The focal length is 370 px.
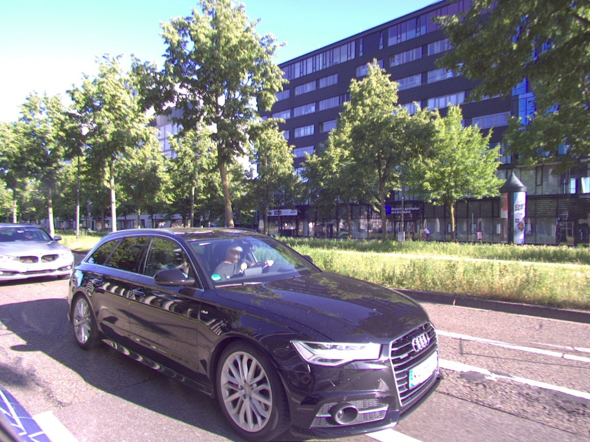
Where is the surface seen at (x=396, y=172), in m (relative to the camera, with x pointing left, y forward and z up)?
(-5.60, 20.18, 2.59)

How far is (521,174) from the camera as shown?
38635mm

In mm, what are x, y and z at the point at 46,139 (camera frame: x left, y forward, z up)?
(16312, 24274, 5188)

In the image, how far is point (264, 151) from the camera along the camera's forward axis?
93.2 ft

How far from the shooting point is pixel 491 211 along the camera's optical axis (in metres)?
40.6

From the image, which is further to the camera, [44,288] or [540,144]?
[540,144]

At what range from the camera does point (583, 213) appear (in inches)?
1372

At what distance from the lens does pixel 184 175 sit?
33936mm

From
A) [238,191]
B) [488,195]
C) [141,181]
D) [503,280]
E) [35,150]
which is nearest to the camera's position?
[503,280]

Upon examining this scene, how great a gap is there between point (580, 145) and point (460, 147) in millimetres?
13548

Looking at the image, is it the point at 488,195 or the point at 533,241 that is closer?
the point at 488,195

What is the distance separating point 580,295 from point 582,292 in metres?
0.22

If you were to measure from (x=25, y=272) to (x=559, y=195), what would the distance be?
1688 inches

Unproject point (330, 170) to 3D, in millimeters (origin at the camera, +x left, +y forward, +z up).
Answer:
(-3342, 33815, 4539)

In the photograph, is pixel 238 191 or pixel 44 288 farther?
pixel 238 191

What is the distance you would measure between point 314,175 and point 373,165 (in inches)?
695

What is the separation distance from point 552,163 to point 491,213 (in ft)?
88.6

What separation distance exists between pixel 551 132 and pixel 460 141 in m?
13.9

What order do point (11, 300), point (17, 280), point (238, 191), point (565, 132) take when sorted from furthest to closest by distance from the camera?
1. point (238, 191)
2. point (565, 132)
3. point (17, 280)
4. point (11, 300)

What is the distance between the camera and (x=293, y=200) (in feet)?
136

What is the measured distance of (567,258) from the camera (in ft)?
46.2

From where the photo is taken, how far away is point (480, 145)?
29275mm

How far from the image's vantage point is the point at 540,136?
1473 cm
